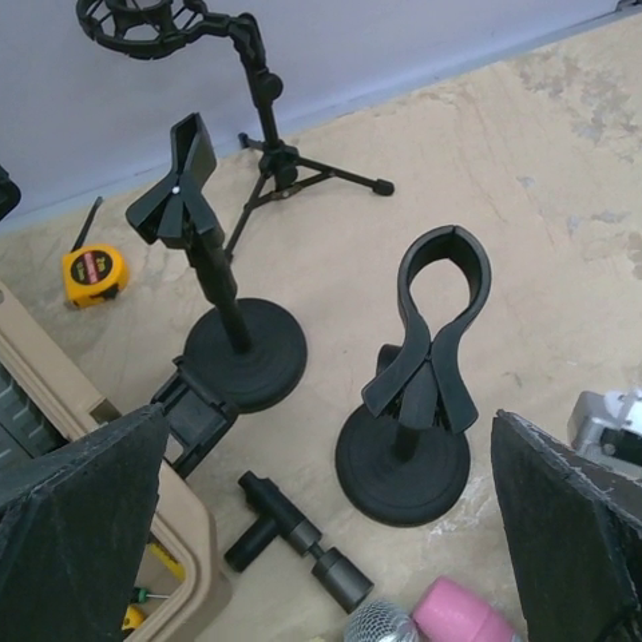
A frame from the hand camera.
> Which side should I shove the pink microphone from, left or right, so it slides out of the frame across the closer side edge?
left
> Where would you grab the pink microphone, its left or right side, to pull it in toward the middle of the image?
left
